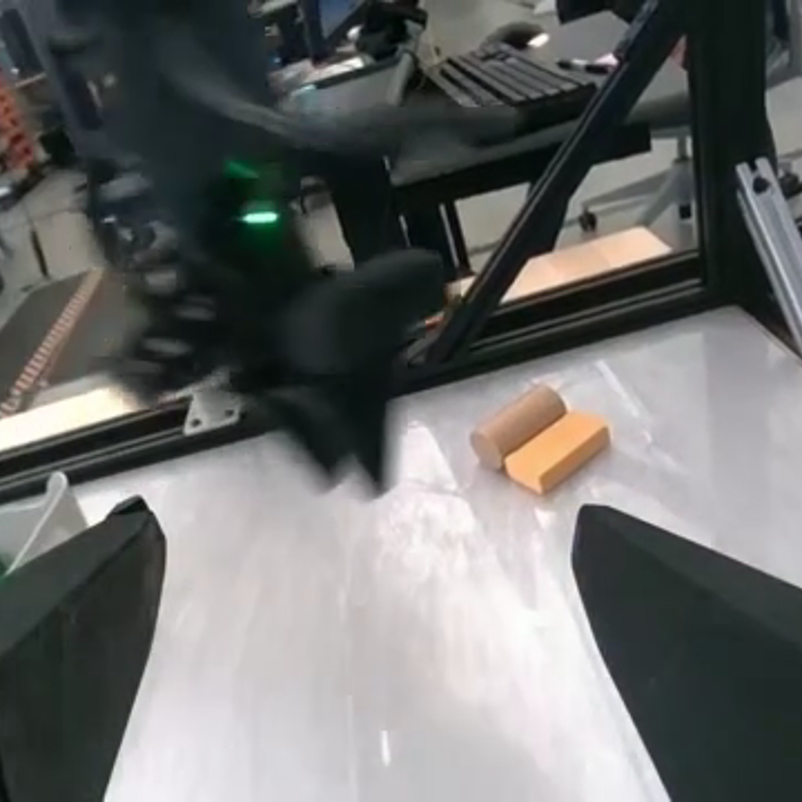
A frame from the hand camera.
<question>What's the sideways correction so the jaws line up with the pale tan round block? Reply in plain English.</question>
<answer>The side-to-side move that centers the gripper on the pale tan round block is 12.4 centimetres to the right.</answer>
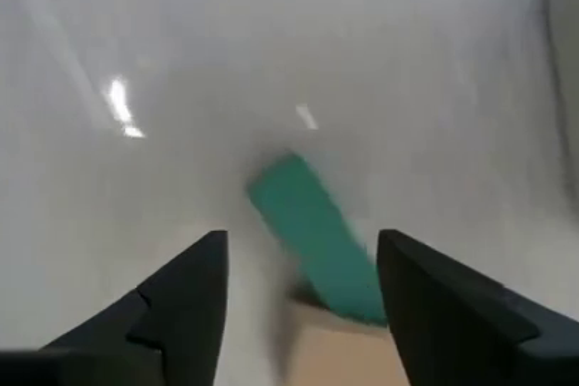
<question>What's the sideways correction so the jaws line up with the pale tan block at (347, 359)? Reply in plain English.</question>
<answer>The side-to-side move that centers the gripper on the pale tan block at (347, 359) is 1.6 centimetres to the right.</answer>
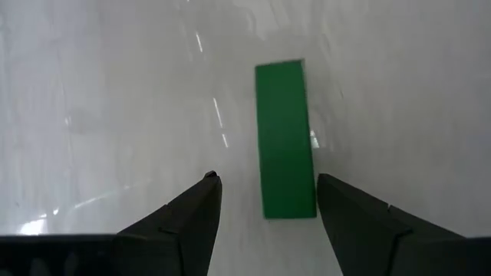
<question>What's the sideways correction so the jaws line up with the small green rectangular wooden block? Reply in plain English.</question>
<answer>The side-to-side move that centers the gripper on the small green rectangular wooden block is 0.7 centimetres to the right.</answer>
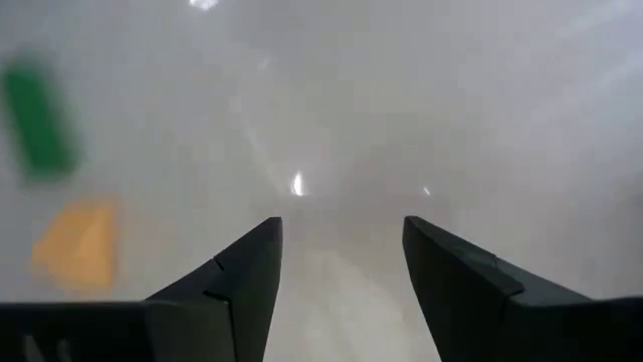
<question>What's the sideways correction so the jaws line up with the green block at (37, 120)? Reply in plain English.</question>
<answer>The side-to-side move that centers the gripper on the green block at (37, 120) is 20.9 centimetres to the left.</answer>
